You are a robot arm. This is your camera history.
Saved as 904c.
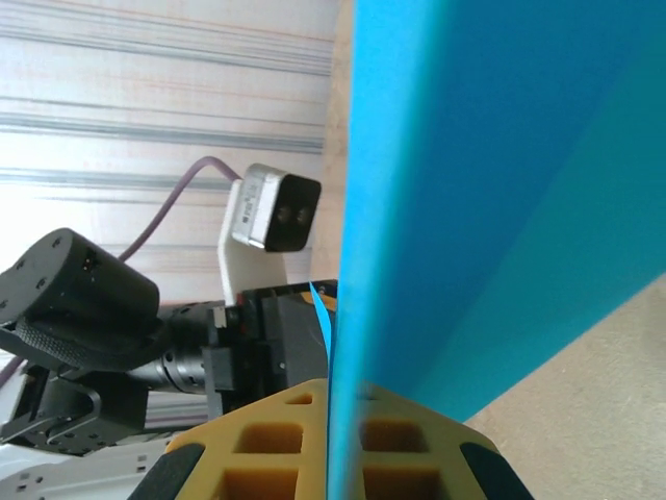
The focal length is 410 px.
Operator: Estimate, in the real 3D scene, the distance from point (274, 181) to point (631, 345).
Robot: Roughly 16.2 cm
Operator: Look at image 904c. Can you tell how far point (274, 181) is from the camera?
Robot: Roughly 20.3 cm
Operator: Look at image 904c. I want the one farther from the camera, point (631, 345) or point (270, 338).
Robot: Point (270, 338)
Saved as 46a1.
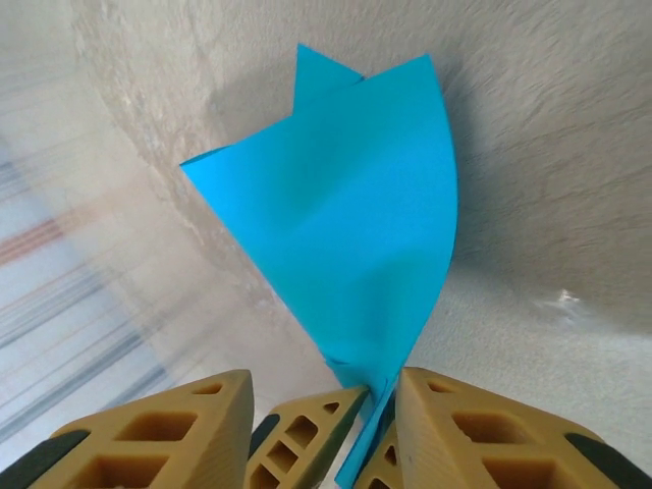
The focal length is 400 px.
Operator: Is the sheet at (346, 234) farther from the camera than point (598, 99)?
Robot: Yes
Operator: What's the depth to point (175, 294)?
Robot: Roughly 32.4 cm
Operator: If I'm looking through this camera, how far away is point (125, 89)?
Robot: Roughly 18.0 cm
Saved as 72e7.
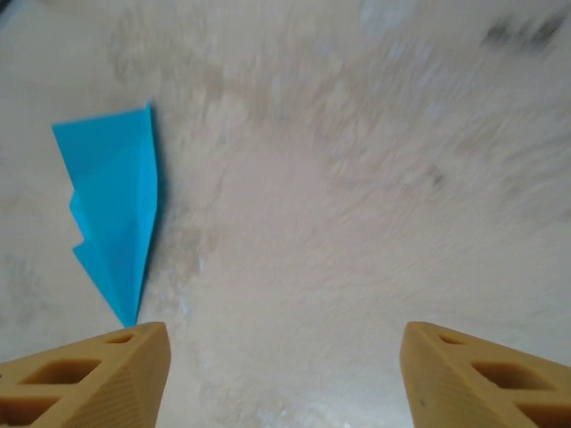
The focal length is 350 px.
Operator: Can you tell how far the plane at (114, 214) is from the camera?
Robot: Roughly 30.5 cm
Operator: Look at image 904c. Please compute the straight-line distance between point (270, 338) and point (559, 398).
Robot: Roughly 12.9 cm
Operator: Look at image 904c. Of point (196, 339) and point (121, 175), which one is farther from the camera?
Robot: Point (121, 175)
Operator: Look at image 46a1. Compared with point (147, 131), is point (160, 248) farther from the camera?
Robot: Yes
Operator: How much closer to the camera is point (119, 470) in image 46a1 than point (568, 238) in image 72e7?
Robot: 9.0 cm
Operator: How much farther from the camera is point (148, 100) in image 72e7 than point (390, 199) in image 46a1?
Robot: 21.7 cm
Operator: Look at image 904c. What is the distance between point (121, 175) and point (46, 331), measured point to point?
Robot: Roughly 45.9 cm
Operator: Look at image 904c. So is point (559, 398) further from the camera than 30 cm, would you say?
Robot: No
